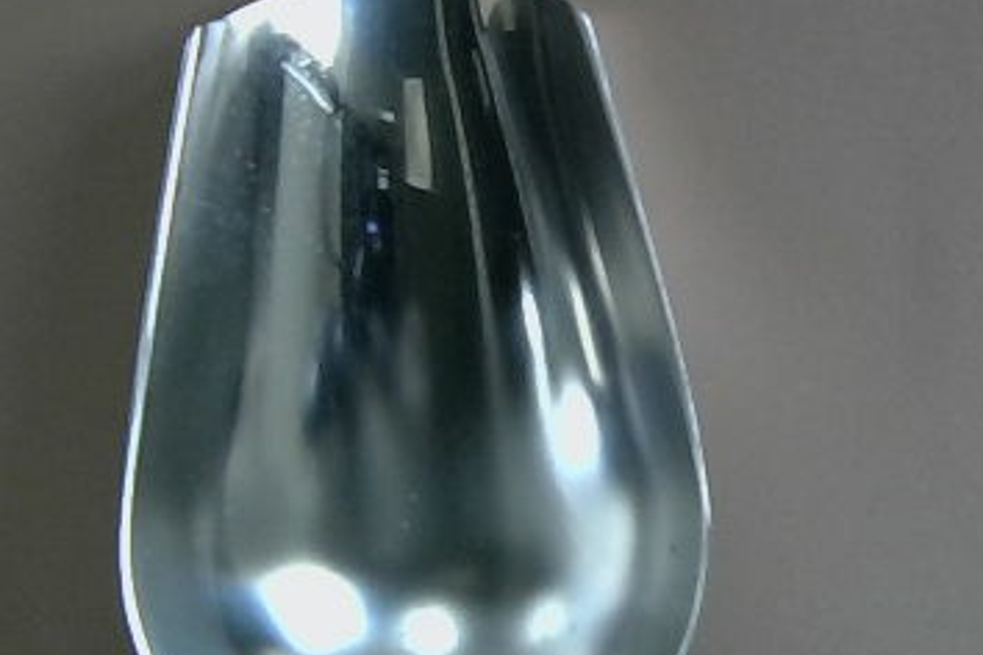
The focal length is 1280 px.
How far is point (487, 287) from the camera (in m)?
0.23
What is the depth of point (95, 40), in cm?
24.5
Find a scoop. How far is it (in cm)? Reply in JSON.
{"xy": [412, 523], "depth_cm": 23.4}
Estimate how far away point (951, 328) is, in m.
0.25
